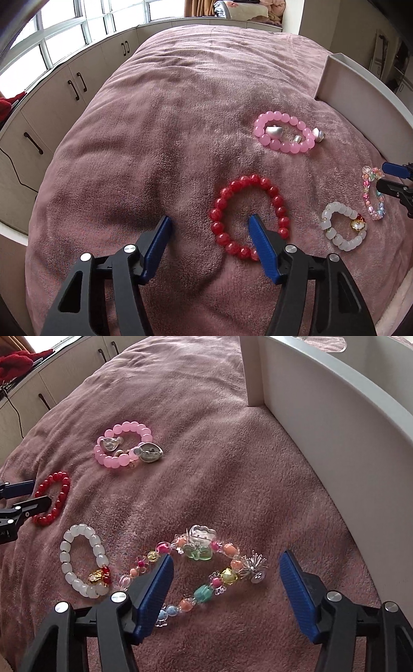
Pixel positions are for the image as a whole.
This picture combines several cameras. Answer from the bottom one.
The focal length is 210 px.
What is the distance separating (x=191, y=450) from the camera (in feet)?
0.599

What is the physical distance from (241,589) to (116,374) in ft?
1.226

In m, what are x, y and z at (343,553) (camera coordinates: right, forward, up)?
(0.095, 0.119, -0.036)

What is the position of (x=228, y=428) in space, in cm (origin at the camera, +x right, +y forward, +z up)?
(1.9, 18.4, 7.0)

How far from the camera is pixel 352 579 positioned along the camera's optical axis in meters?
0.108

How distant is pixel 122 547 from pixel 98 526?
37 mm

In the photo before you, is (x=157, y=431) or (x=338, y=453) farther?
(x=157, y=431)

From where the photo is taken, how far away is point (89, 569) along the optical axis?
0.151 m

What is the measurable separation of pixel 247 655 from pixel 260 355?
0.239 metres

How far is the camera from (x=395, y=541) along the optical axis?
0.069 m

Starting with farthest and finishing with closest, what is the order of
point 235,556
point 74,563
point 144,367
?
point 144,367 > point 74,563 > point 235,556

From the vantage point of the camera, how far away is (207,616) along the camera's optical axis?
0.117 metres

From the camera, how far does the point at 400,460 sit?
5.3 centimetres

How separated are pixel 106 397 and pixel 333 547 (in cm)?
33.7

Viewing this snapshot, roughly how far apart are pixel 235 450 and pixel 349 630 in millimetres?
153

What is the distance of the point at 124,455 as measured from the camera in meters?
0.190

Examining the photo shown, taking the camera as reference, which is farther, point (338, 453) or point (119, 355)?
point (119, 355)

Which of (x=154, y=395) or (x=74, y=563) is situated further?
(x=154, y=395)

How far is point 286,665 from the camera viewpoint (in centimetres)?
9.1

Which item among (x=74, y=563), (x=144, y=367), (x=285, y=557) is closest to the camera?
(x=285, y=557)

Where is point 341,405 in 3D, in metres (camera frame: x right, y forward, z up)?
(0.067, 0.079, 0.050)

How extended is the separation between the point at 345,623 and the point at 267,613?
0.064 meters

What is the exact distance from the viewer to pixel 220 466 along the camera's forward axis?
16.6cm
